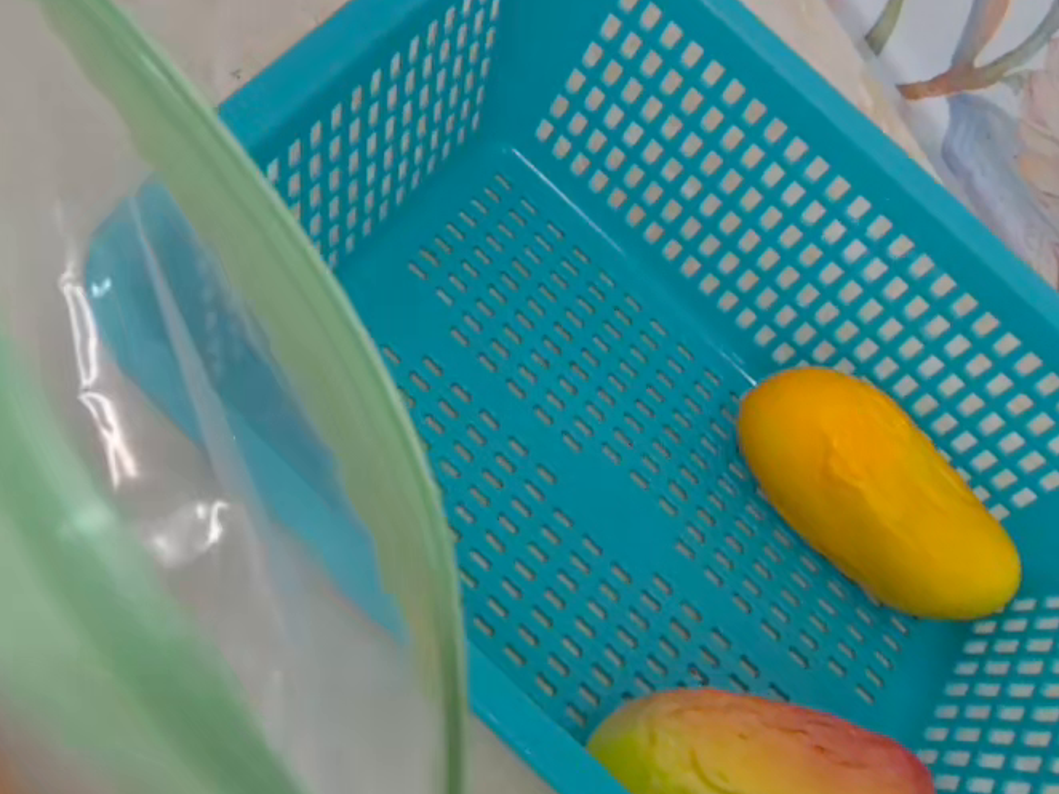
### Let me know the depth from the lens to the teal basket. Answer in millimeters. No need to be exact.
470

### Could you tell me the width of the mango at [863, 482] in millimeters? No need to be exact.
58

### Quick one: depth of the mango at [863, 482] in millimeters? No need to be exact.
408

